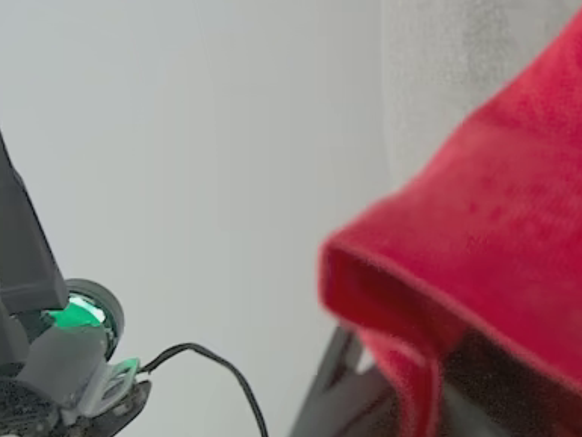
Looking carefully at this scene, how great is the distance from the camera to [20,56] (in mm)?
721

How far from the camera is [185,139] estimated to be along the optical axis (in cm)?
74.0

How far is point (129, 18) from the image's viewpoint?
2.330ft

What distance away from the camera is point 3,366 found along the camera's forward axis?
0.270m

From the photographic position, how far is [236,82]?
0.731m

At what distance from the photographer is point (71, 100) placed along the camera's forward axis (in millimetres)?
733

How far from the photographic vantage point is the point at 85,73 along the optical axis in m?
0.726

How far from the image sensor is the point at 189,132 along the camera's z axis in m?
0.738

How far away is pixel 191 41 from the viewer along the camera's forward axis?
0.719m
